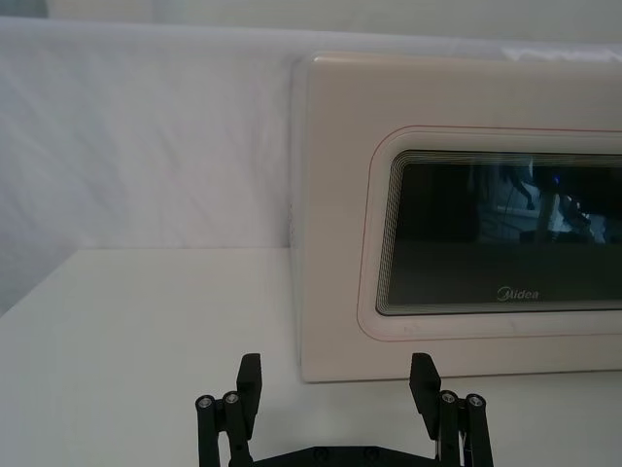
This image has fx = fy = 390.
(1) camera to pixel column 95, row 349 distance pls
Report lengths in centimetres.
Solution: ~35.5cm.
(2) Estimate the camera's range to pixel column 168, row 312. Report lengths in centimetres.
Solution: ~41.4cm.
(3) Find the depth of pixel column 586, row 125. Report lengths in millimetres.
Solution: ~240mm.
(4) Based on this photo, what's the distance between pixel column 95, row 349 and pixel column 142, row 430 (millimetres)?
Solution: ~112mm.
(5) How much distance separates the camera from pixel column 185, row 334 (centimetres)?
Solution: ~38.3cm.
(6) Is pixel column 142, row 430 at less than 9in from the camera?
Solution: No.
